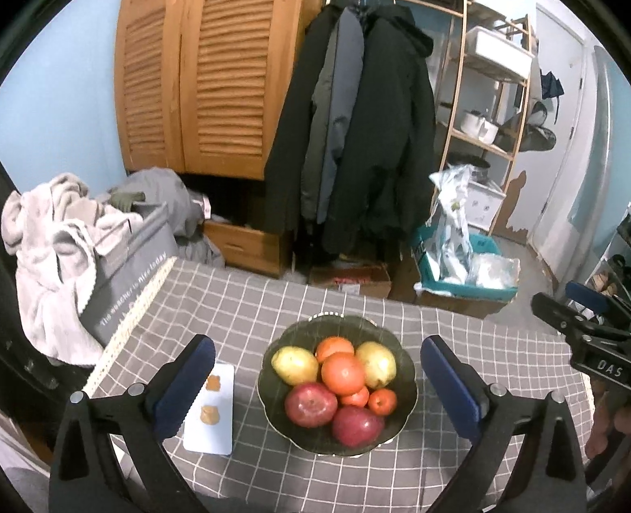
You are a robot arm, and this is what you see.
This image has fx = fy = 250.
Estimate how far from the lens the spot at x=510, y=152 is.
66.6 cm
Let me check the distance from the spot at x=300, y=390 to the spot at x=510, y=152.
102.4 cm
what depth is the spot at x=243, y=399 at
33.5 cm
